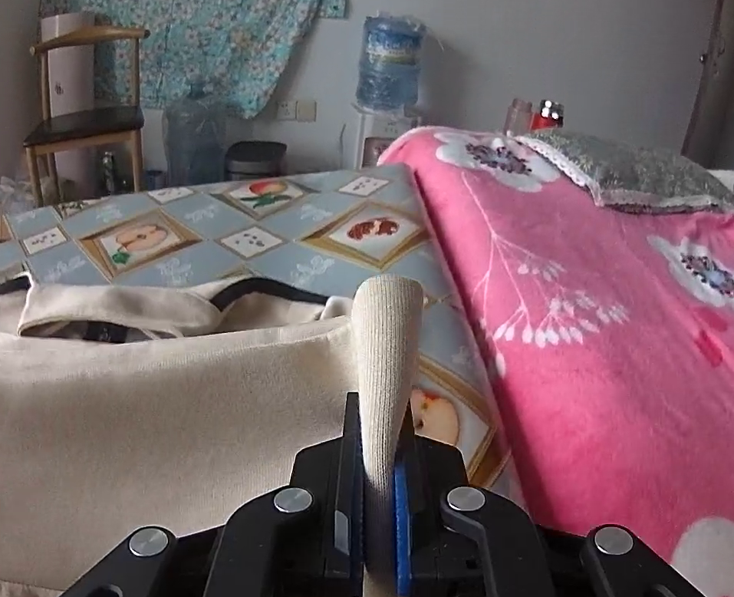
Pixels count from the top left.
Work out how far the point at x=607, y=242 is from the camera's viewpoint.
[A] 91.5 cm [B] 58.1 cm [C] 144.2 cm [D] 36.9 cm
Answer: B
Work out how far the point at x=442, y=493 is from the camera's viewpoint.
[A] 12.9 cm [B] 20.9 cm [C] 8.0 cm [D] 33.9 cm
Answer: C
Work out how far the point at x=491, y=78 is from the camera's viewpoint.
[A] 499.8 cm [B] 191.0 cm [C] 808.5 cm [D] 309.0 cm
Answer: B
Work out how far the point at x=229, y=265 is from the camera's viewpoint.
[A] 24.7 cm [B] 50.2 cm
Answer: B
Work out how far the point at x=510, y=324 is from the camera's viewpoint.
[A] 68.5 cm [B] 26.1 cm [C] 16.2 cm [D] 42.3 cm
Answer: D
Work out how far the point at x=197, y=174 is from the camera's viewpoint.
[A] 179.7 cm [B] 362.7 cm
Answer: A
